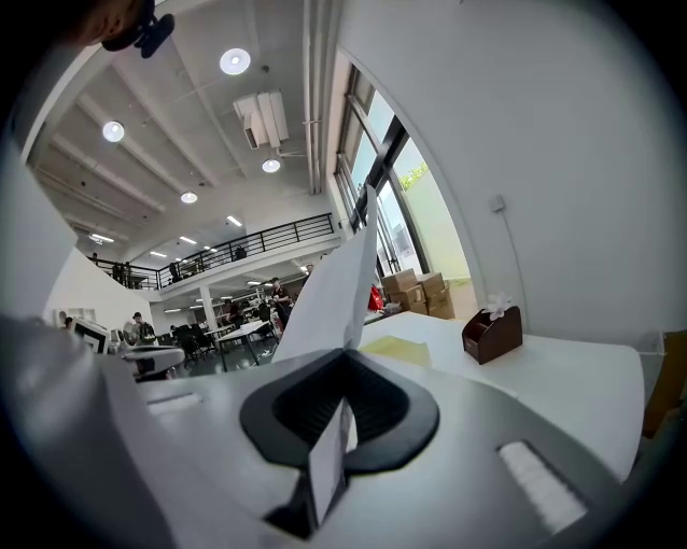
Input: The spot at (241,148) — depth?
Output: Roughly 3587 mm from the viewpoint.
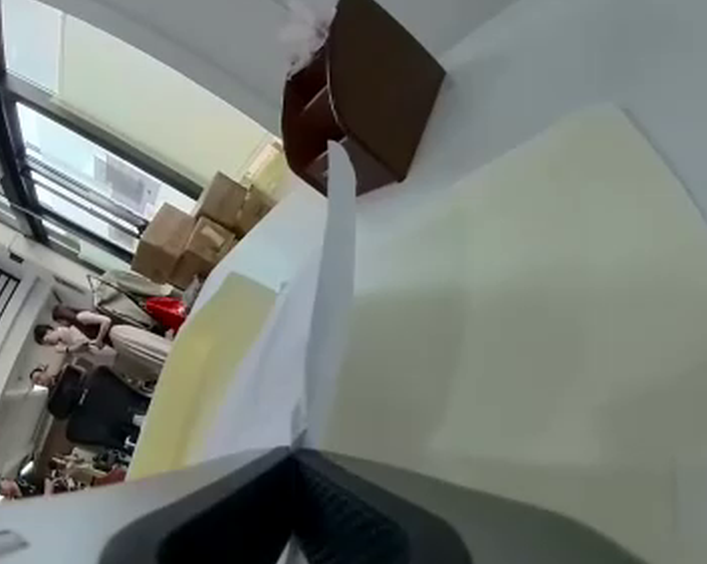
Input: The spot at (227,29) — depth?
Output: Roughly 699 mm from the viewpoint.
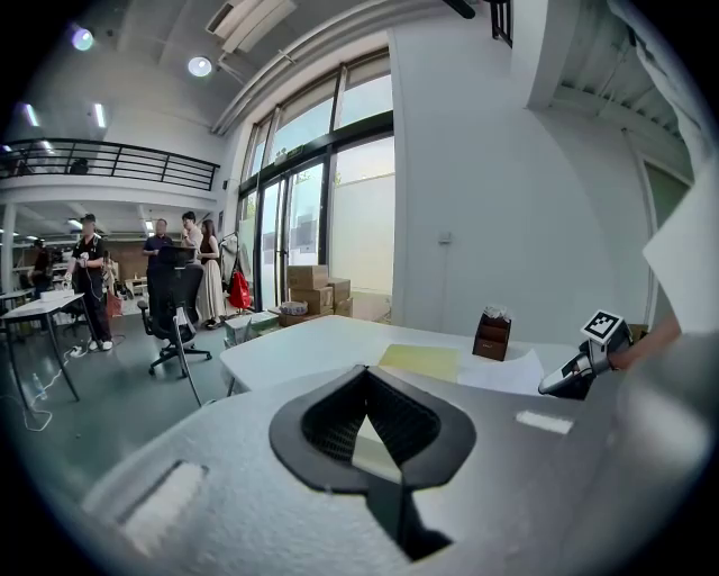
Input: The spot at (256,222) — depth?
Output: Roughly 2536 mm from the viewpoint.
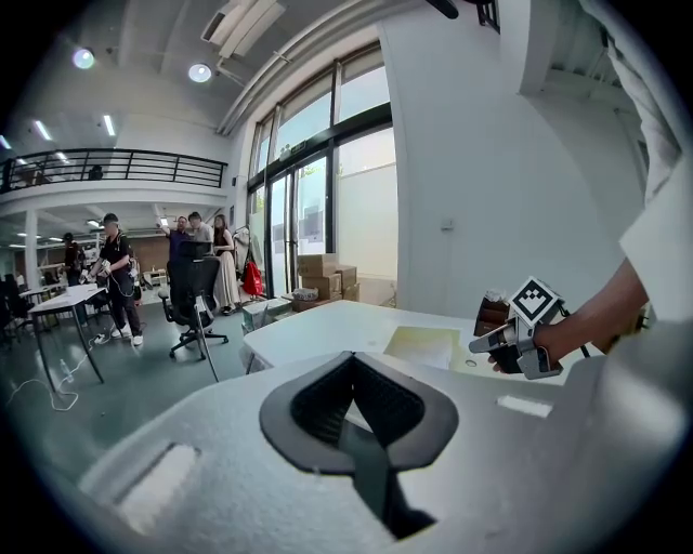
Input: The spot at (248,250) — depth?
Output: Roughly 2599 mm from the viewpoint.
